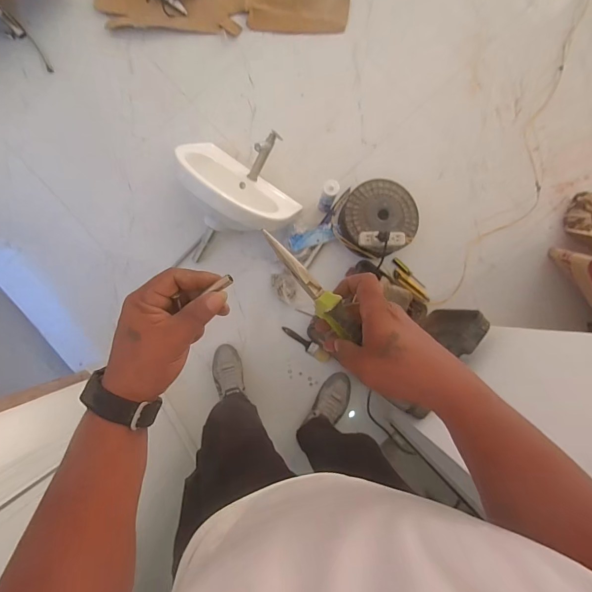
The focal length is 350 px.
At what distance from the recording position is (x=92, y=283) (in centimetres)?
130.6

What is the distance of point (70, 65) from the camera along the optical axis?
1340mm

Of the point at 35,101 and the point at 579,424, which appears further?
the point at 35,101

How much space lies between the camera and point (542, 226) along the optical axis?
137.2cm

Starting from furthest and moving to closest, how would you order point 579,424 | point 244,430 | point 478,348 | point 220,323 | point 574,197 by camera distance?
point 574,197
point 220,323
point 478,348
point 579,424
point 244,430

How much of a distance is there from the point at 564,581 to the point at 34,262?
1.620m

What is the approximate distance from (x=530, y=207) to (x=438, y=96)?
556mm

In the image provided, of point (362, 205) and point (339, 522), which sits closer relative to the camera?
point (339, 522)

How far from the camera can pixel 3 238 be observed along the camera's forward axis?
1294 mm

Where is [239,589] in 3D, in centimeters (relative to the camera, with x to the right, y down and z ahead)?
(-4.1, 20.5, 25.5)

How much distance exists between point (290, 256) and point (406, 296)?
964 millimetres

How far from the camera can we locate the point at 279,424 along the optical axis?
1.275 meters

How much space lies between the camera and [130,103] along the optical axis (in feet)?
4.280

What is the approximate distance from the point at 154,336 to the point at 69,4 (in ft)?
5.992

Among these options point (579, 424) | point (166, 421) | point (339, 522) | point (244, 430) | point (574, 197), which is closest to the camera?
point (339, 522)

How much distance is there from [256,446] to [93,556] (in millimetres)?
407

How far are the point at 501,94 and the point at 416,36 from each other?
1.390ft

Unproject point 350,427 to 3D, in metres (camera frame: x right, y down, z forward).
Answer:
(0.189, 0.468, 1.304)

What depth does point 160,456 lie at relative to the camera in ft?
3.674

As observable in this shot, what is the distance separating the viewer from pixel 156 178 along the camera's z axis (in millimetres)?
1271

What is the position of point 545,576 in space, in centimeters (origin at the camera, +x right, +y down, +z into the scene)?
(15.4, 17.4, 23.7)

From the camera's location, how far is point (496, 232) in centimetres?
133.5
